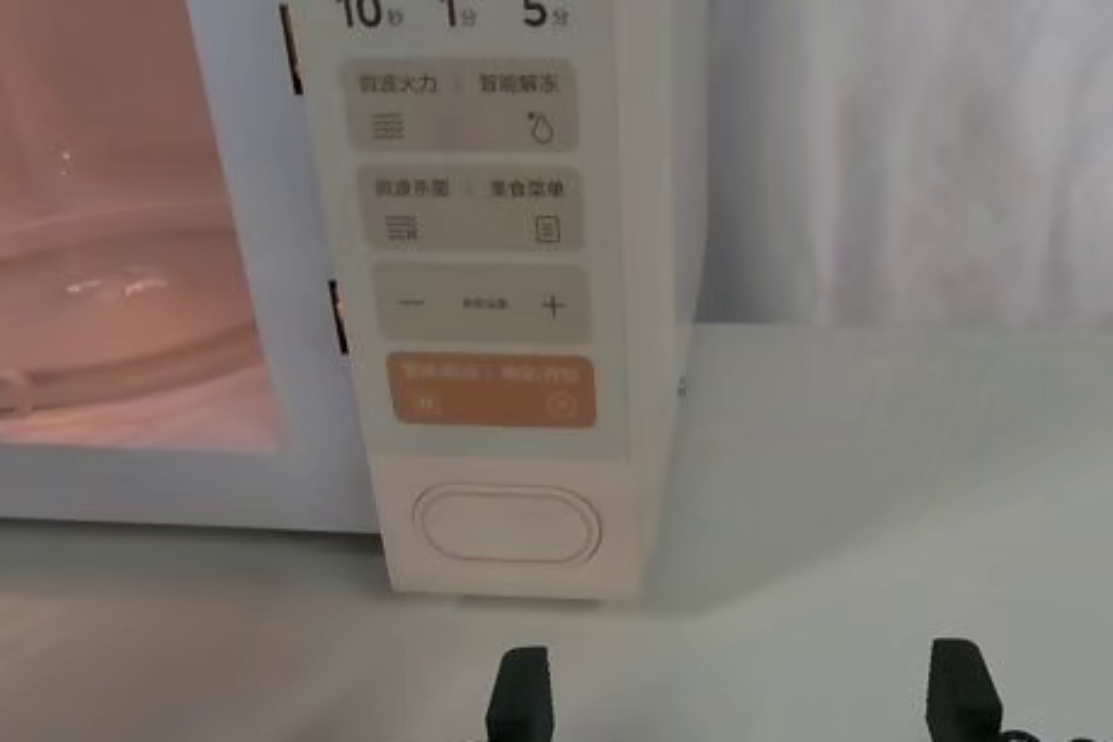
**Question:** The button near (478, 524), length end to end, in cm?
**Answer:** 5.7

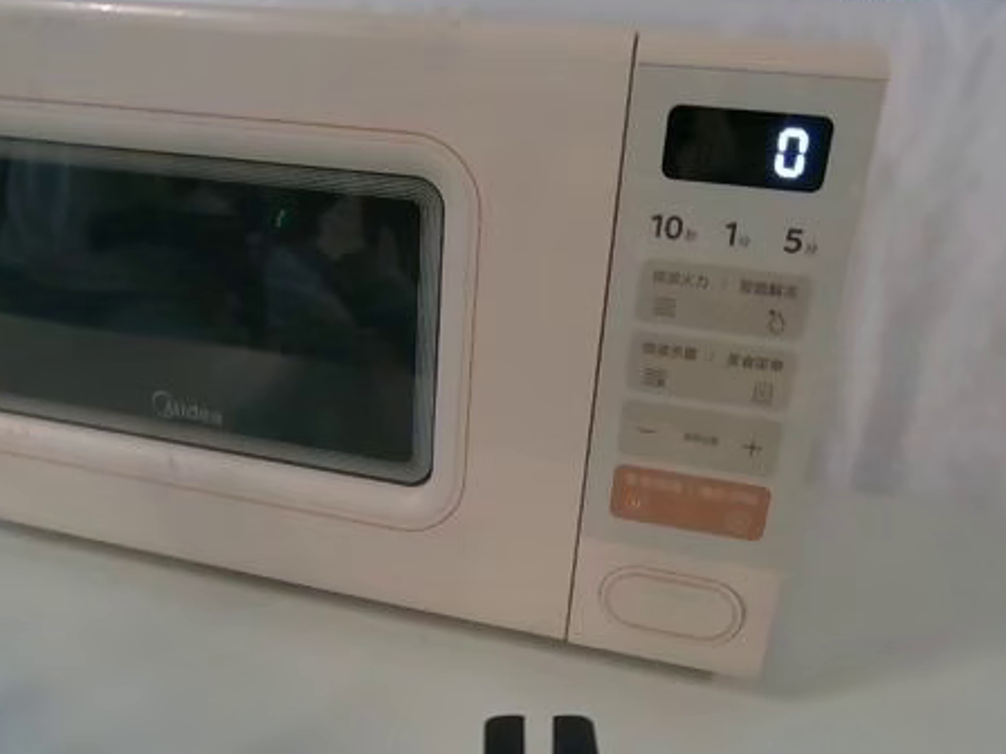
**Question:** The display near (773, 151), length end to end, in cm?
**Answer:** 5.3

